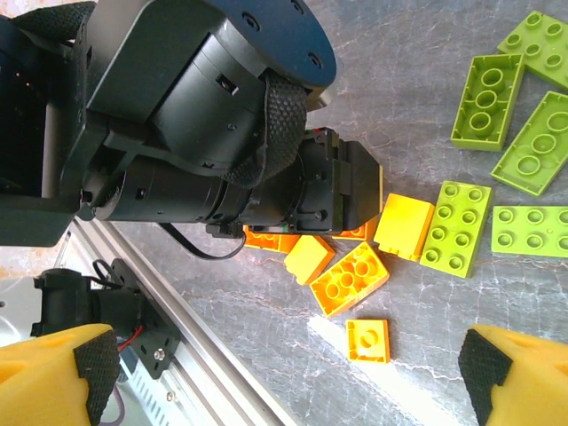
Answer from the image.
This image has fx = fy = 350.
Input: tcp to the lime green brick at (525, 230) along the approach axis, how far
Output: That'd be 12.6 centimeters.
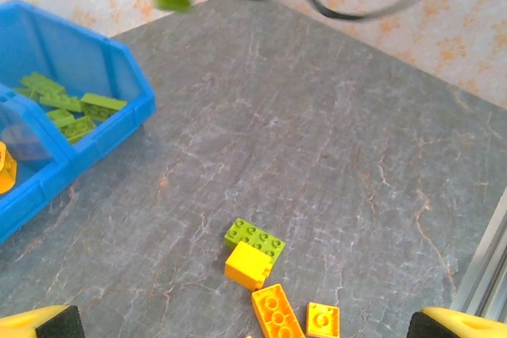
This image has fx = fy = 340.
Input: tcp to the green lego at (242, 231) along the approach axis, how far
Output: That'd be 26.4 centimeters.
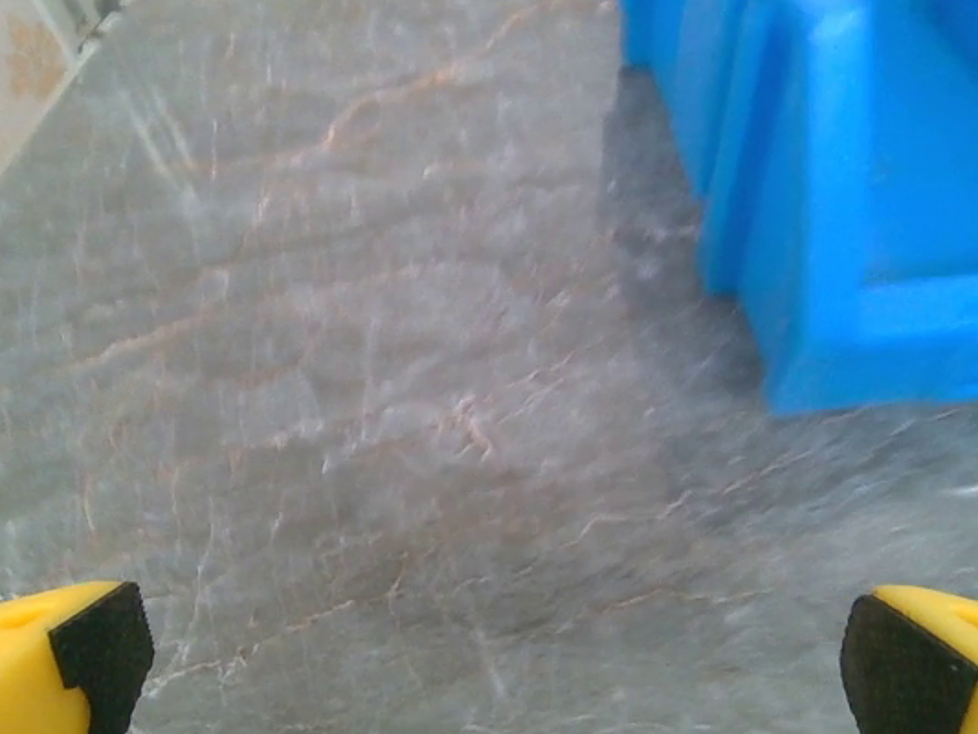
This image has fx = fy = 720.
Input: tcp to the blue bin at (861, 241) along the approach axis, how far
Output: That'd be 7.8 centimeters.
